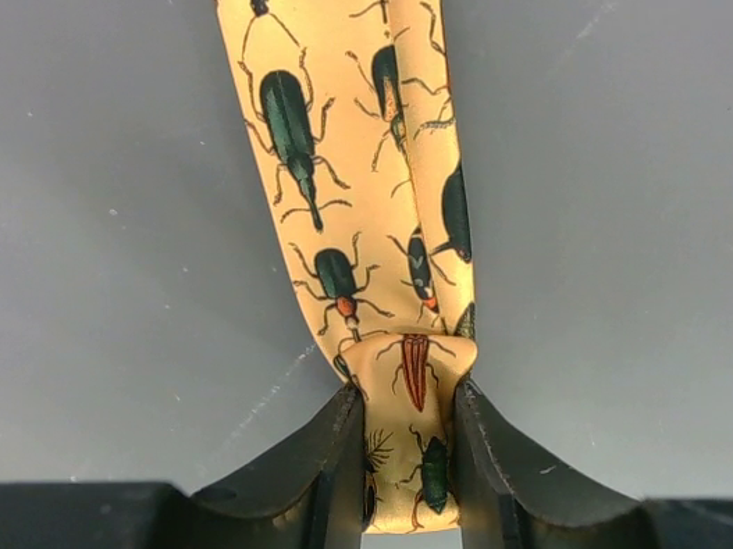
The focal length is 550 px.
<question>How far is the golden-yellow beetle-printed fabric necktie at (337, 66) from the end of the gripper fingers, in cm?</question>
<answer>8.2</answer>
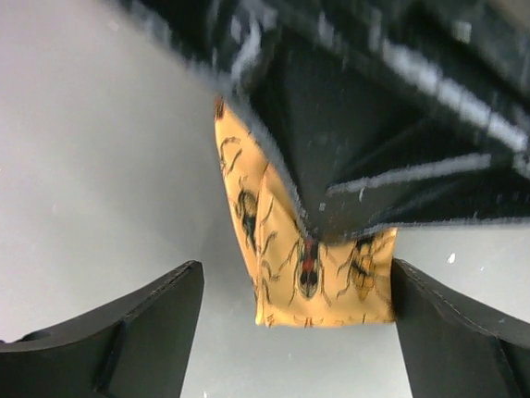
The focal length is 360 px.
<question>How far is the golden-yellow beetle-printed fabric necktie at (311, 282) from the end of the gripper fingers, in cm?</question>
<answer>2.3</answer>
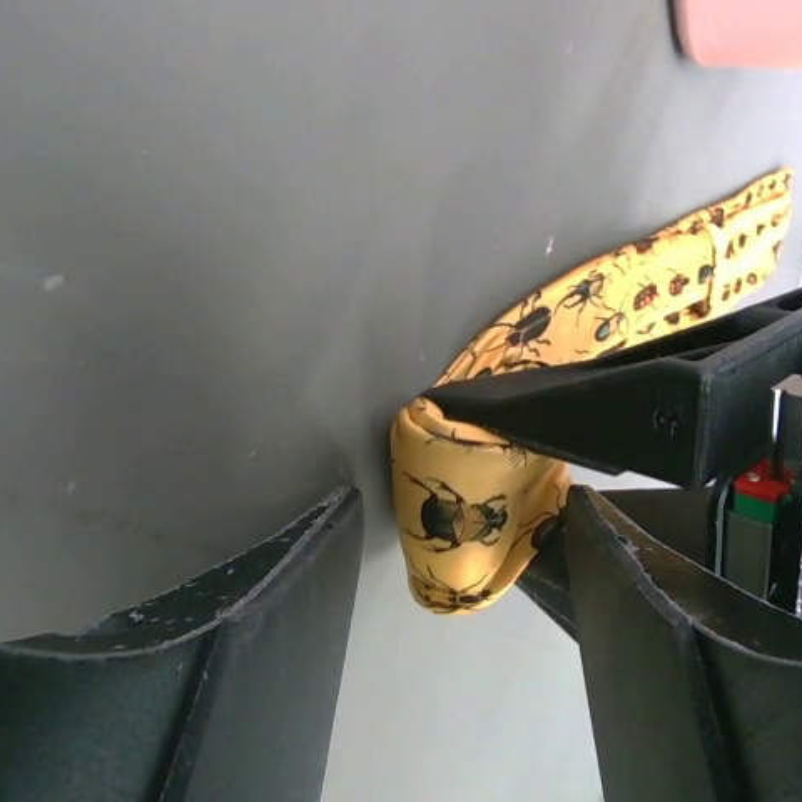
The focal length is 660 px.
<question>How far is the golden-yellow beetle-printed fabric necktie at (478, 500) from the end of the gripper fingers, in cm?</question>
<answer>0.9</answer>
